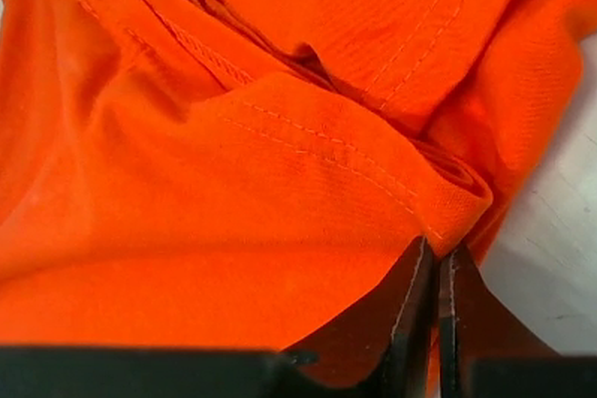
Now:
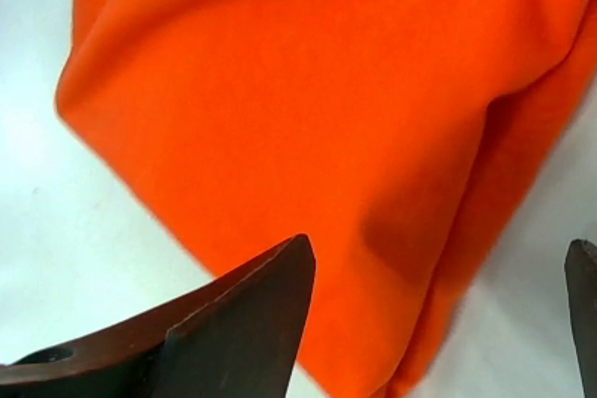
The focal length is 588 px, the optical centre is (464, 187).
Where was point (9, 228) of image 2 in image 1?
out of view
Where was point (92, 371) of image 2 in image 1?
on the gripper
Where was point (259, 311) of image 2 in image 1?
on the gripper
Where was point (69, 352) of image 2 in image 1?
on the gripper
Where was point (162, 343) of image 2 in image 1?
on the gripper
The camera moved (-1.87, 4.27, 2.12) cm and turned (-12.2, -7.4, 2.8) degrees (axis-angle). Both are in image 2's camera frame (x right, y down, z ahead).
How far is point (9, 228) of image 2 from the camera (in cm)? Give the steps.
Match in image 1: out of view, so can't triangulate
Depth by eye ≈ 38.9 cm
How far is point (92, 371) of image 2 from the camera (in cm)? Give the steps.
Match in image 1: it moves with the camera, so can't triangulate
Depth by eye ≈ 6.4 cm
